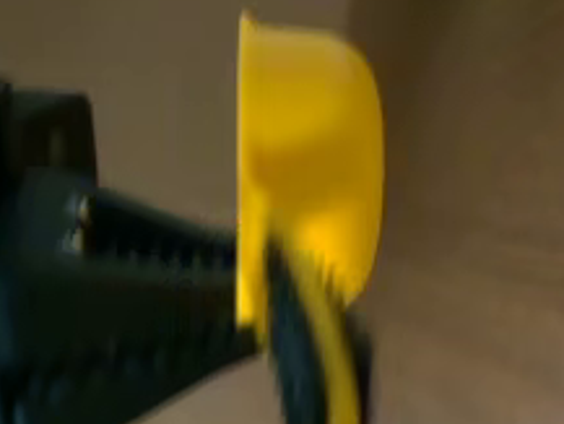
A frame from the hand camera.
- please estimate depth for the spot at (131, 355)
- 173 mm
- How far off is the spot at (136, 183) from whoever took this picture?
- 903 mm
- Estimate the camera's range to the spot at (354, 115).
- 169 mm
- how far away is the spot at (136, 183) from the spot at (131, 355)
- 742 mm
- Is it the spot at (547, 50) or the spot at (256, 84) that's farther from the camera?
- the spot at (547, 50)
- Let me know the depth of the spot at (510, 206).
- 534 mm
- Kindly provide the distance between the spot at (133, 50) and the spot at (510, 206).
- 492 mm
